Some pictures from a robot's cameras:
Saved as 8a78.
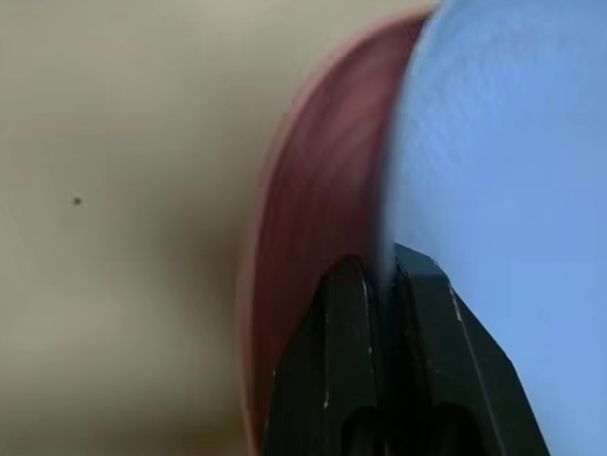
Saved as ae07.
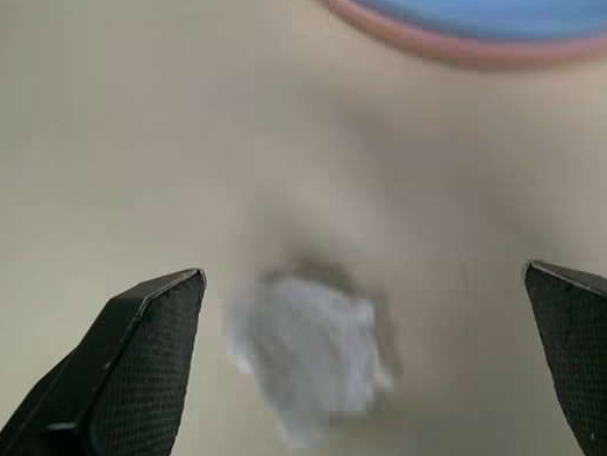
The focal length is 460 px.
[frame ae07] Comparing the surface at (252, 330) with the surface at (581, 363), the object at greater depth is the surface at (252, 330).
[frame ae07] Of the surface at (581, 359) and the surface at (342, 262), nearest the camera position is the surface at (581, 359).
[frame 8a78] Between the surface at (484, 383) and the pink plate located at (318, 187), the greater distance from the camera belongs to the pink plate located at (318, 187).
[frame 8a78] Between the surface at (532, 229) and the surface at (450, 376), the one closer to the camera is the surface at (450, 376).
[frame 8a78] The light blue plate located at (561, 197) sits 134 millimetres from the camera.
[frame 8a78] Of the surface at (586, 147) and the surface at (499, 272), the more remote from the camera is the surface at (586, 147).
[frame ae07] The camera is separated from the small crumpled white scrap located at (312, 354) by 146 millimetres.
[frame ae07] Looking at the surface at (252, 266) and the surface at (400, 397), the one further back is the surface at (252, 266).
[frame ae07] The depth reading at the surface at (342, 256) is 160 millimetres.
